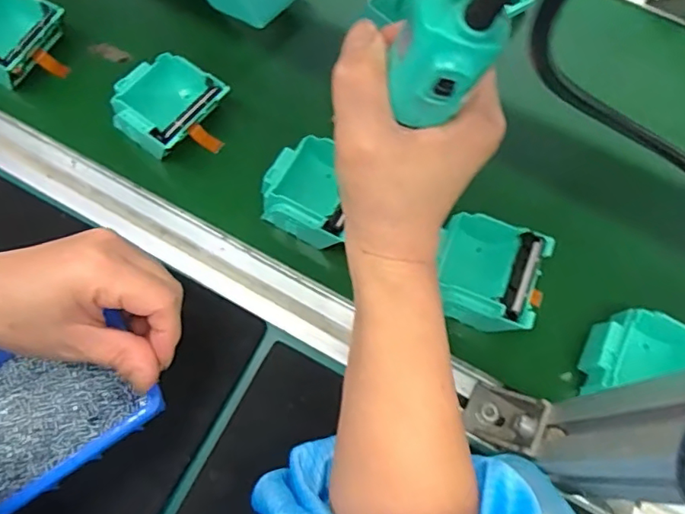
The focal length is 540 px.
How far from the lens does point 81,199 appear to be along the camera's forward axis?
0.419m

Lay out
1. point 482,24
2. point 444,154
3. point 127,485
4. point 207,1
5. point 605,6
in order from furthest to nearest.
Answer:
point 605,6
point 207,1
point 127,485
point 444,154
point 482,24

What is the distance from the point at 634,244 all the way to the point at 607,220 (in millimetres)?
28

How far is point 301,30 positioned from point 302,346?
11.41 inches

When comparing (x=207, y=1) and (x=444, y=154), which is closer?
(x=444, y=154)

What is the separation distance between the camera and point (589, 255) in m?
0.459

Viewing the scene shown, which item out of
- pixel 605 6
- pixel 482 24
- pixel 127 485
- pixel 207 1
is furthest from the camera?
pixel 605 6

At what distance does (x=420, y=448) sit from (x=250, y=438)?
0.463ft

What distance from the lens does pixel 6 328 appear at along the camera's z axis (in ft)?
0.922

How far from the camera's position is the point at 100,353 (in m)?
0.298

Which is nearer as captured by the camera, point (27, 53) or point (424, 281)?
point (424, 281)

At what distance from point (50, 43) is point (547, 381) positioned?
1.656ft

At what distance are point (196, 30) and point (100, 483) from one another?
1.274 ft

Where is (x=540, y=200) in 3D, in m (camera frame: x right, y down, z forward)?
(0.166, -0.048, 0.463)

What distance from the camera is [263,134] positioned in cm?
45.6

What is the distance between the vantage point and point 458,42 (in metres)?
0.194

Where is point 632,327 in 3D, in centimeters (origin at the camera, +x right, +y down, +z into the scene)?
(19.9, 4.8, 38.5)

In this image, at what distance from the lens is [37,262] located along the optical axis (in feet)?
0.949

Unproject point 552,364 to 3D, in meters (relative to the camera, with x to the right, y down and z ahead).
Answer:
(0.156, 0.079, 0.415)

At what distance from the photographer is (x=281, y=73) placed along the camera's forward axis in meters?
0.479

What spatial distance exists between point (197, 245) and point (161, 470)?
159 millimetres

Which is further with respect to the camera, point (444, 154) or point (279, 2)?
point (279, 2)

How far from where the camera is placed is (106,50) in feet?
1.557
